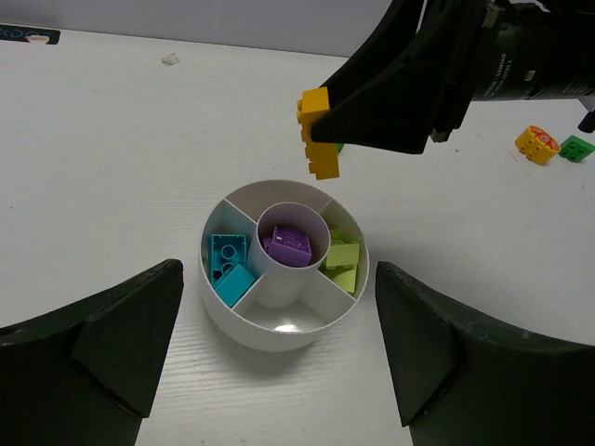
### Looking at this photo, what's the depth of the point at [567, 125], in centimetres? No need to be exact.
70

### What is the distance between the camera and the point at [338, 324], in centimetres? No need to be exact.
39

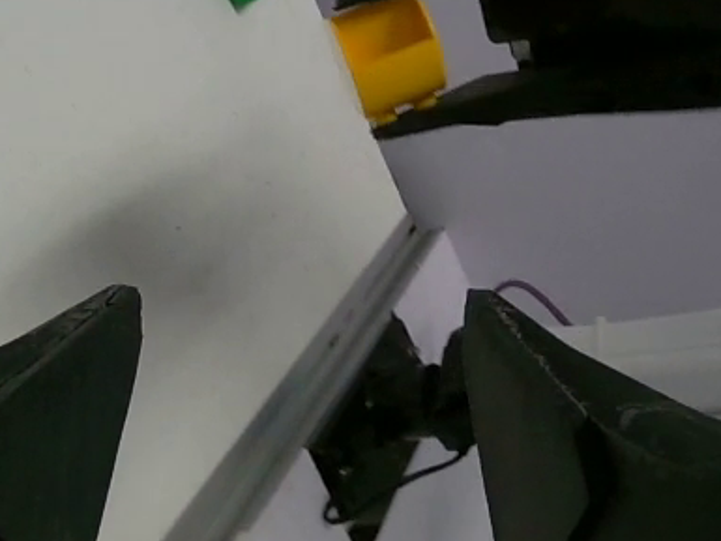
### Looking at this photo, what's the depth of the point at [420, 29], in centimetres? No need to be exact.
24

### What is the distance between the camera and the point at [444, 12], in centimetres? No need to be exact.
76

